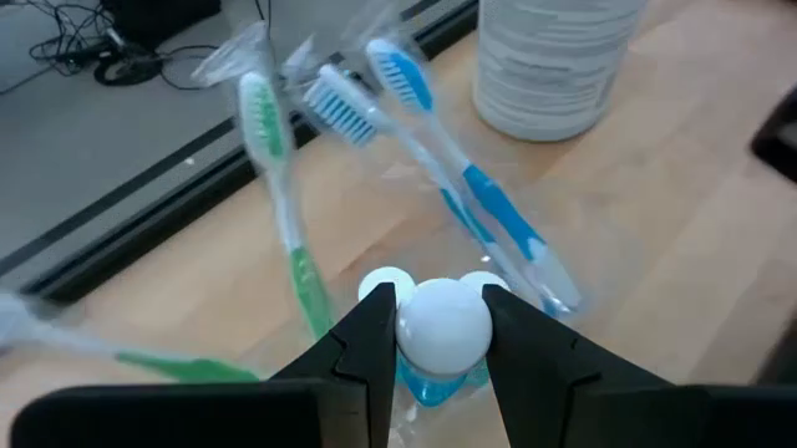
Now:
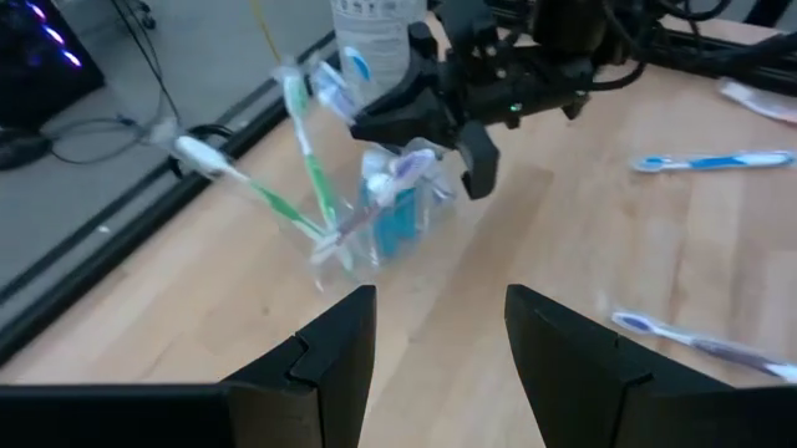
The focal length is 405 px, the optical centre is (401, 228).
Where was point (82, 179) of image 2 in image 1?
[182, 106]
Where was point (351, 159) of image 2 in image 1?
hidden
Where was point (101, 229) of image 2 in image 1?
[188, 161]
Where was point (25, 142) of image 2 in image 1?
[141, 60]
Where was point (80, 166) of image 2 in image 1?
[183, 92]
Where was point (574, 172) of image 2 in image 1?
out of view
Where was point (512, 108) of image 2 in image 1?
out of view
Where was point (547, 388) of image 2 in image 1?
on the gripper
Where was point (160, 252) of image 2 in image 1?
[142, 289]
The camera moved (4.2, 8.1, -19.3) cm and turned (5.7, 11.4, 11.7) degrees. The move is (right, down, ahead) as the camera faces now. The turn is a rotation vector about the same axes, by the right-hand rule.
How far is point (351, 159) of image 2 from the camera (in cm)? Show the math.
In image 1: hidden, so can't triangulate
Estimated depth ≈ 48.9 cm
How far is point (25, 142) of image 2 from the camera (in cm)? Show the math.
In image 1: (141, 60)
Lens distortion: small
Corrected for the turn = (141, 60) rotated by (-5.7, -11.4, -11.7) degrees = (-10, 152)
Shift in x = -10 - 25 = -35 px
Pixels from centre = -10 - 401 = -411 px
Depth = (focal length × move right - pixels from centre × move ahead) / shift = (405 × 4.2 - (-411) × (-19.3)) / (-35) = (1701 - 7932.3) / (-35) = -6231.3 / (-35) = 178.0 cm
